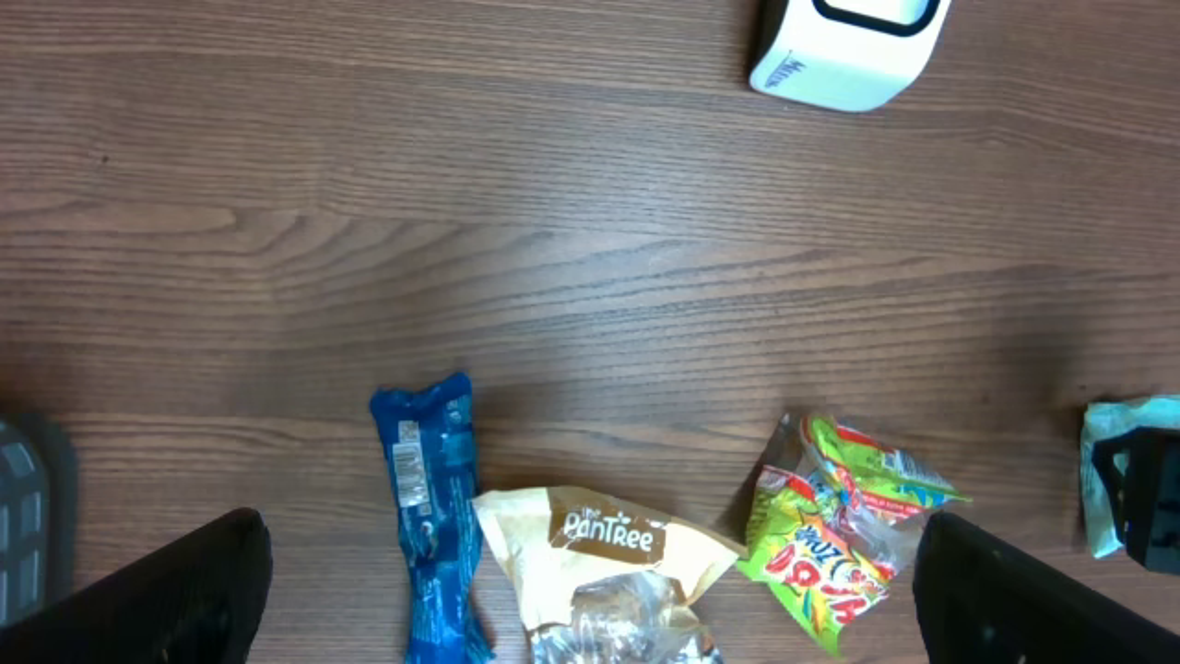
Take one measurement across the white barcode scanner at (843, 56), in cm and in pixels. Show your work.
True size ≈ 9.4 cm
Endpoints: (758, 56), (930, 56)
Size in the image = 930 - 758 = 172 px
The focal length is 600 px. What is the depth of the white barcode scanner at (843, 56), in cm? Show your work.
Depth = focal length × true size / size in the image = 600 × 9.4 / 172 = 32.8 cm
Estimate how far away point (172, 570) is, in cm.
6.8
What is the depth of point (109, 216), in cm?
34.2
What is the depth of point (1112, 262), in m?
0.42
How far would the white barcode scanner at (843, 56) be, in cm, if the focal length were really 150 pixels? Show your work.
Depth = focal length × true size / size in the image = 150 × 9.4 / 172 = 8.2 cm
